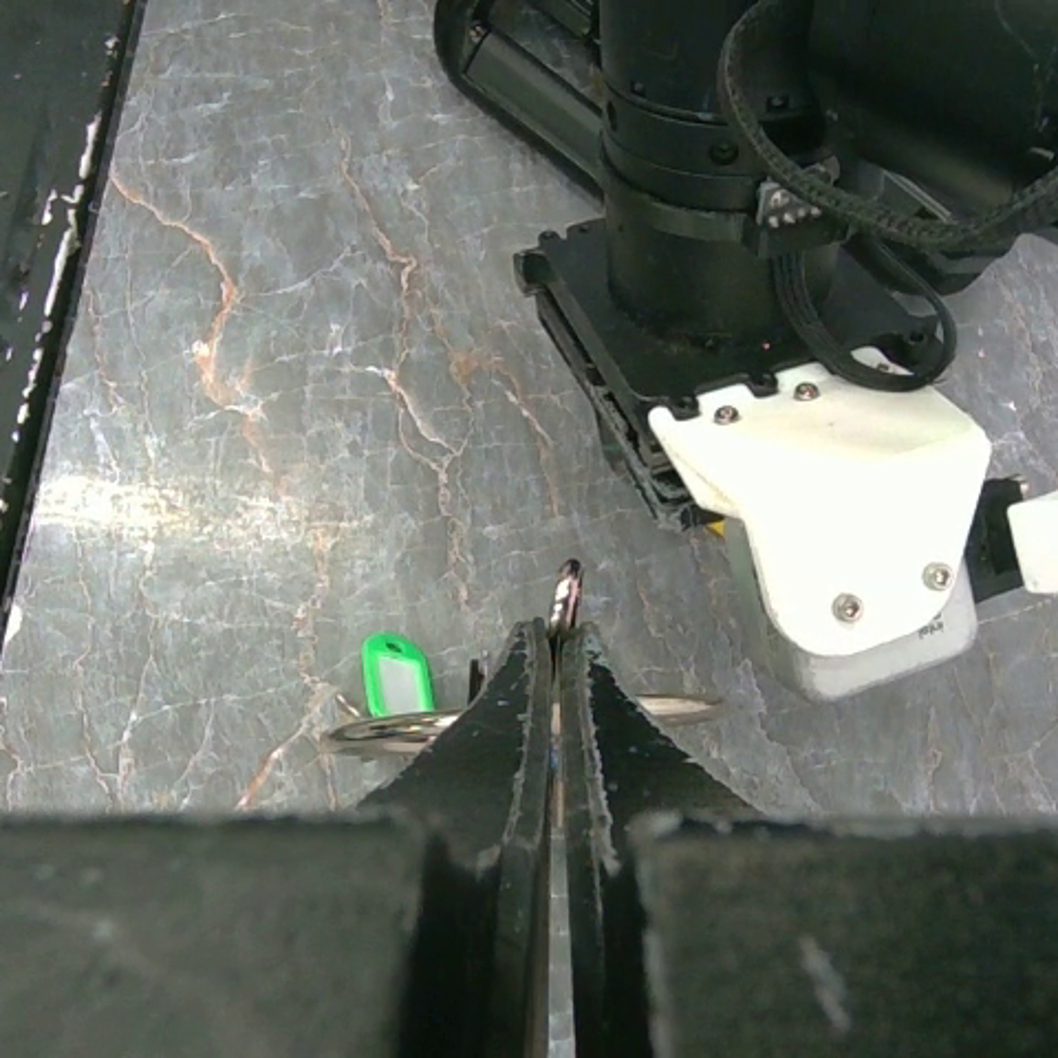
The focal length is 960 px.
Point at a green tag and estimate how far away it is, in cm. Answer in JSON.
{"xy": [395, 660], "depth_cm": 30.8}
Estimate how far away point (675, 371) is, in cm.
22.0
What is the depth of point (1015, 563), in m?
0.189
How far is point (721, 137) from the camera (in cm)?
18.7
